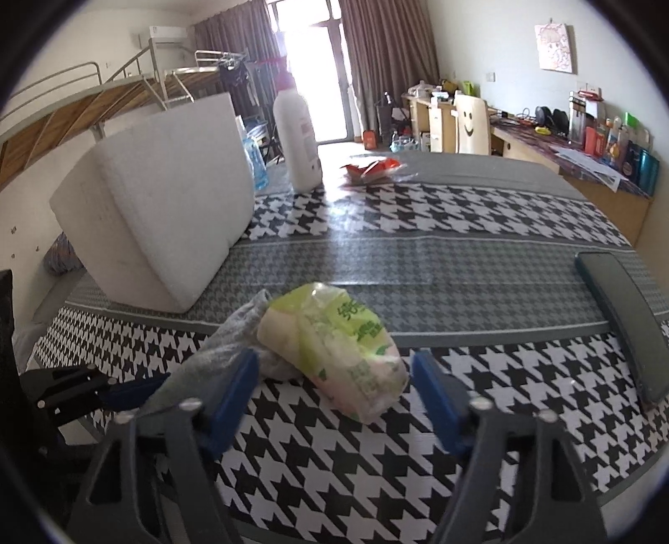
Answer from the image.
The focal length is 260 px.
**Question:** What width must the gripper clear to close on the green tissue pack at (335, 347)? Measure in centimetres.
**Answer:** 4.9 centimetres.

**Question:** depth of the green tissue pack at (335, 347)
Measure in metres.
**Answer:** 0.119 metres.

